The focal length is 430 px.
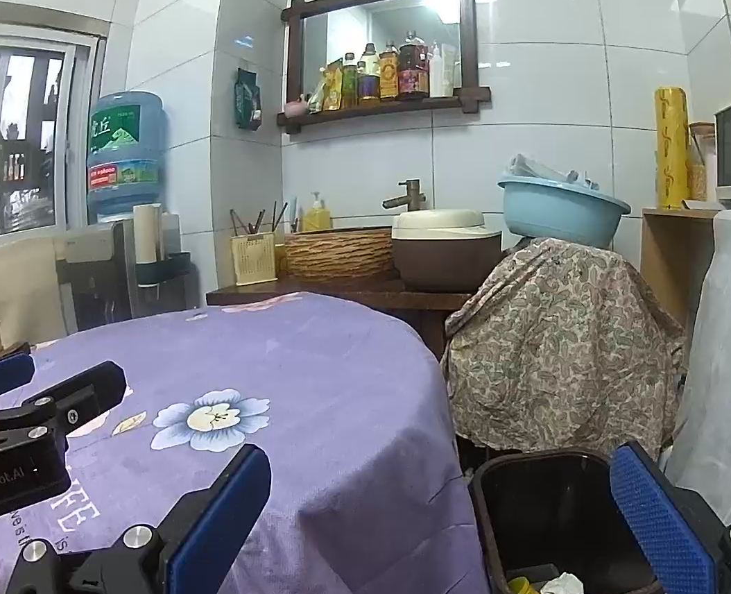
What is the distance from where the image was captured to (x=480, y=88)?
4.014 ft

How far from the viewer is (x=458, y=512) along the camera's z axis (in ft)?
1.278

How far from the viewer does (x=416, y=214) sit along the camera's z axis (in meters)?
0.938

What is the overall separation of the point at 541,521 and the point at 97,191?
4.713ft

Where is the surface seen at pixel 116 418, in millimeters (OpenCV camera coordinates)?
(-292, 130, 418)

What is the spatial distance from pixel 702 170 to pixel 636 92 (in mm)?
401

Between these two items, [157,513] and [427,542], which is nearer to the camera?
[157,513]

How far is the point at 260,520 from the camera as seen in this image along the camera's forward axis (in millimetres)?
260

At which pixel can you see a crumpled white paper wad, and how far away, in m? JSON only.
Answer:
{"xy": [562, 587], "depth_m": 0.477}

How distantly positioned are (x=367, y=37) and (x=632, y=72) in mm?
938

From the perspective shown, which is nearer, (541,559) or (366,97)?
(541,559)

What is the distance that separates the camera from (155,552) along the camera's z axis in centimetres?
6.8

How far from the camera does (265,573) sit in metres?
0.237

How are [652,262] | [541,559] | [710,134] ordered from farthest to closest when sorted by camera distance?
[652,262], [710,134], [541,559]

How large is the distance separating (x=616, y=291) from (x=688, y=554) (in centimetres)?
90.0

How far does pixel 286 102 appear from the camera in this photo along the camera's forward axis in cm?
149.5

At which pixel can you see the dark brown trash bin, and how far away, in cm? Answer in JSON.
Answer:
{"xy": [510, 542], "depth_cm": 57.5}

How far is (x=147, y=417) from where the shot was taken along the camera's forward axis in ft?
1.375

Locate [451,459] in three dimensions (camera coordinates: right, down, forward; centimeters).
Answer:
(8.2, 16.3, 40.0)
